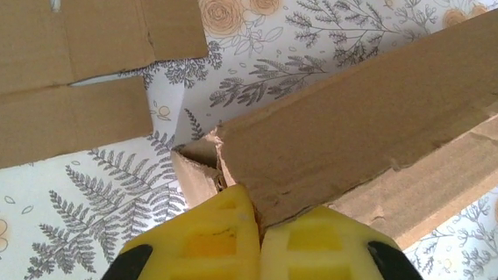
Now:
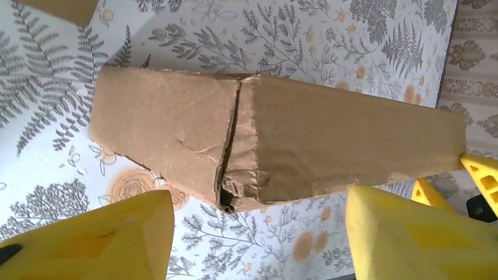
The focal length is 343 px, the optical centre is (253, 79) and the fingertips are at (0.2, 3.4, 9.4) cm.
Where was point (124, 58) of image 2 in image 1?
[198, 137]
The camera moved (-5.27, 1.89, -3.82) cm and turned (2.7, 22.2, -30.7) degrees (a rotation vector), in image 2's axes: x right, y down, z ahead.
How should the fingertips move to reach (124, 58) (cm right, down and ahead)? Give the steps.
Same point in image 1: (198, 137)
Lens distortion: small
Corrected for the turn = (198, 137) rotated by (-2.7, -22.2, 30.7) degrees = (18, 82)
Shift in x = 18 − 124 = -106 px
Pixels from centre = 18 − 253 = -235 px
Depth = (focal length × move right − pixels from centre × move ahead) / shift = (343 × (-5.27) − (-235) × (-3.82)) / (-106) = (-1807.61 − 897.7) / (-106) = -2705.31 / (-106) = 25.5 cm
Right of the camera = (x − centre x) × depth / focal length = (124 − 253) × 25.5 / 343 = -9.6 cm
Down from the camera = (y − centre y) × depth / focal length = (58 − 79) × 25.5 / 343 = -1.6 cm
From the fingertips = (right, down, depth) − fingertips = (-9.6, -1.6, 25.5) − (0.2, 3.4, 9.4) = (-9.8, -5.0, 16.1) cm
Is that point where the fingertips would close? no
